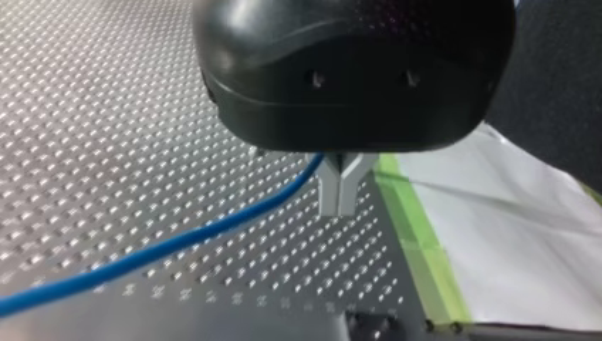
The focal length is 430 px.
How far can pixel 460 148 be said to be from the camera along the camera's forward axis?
70.0 cm

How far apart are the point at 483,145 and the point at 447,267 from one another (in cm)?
36.2

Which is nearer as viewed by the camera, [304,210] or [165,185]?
[165,185]

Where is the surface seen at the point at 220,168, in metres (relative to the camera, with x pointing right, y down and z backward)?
(-0.090, -0.016, -0.454)

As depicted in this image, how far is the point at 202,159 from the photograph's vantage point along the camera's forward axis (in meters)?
0.456

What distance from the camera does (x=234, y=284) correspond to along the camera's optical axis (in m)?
0.350

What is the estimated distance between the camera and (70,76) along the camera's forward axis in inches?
19.29

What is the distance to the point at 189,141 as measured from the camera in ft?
1.547

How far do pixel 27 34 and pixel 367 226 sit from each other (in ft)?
1.537

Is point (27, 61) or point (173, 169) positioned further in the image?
point (27, 61)

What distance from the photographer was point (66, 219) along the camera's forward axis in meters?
0.345

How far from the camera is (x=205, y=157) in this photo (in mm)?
459

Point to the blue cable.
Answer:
(215, 229)

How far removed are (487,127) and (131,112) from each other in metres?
0.648

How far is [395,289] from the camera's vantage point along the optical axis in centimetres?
40.4

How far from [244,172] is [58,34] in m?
0.316

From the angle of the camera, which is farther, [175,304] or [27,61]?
[27,61]

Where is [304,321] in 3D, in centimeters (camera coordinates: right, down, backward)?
(-0.1, 11.0, -34.5)
